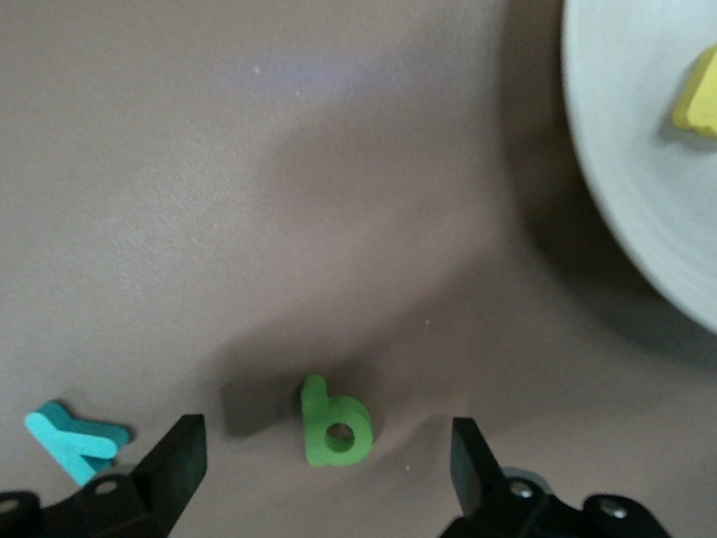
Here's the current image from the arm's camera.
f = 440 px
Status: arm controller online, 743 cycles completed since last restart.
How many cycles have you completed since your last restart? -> I have completed 743 cycles since my last restart.
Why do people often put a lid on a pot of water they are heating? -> A lid traps heat, so the water boils sooner.
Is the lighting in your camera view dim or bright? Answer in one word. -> Dim
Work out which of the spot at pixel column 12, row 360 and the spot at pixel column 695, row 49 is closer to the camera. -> the spot at pixel column 695, row 49
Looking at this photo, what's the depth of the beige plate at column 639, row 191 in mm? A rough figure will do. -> ~131 millimeters
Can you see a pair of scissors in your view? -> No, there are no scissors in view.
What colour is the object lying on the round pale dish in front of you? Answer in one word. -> Yellow
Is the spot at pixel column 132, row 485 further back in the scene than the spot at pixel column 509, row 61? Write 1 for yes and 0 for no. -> 0
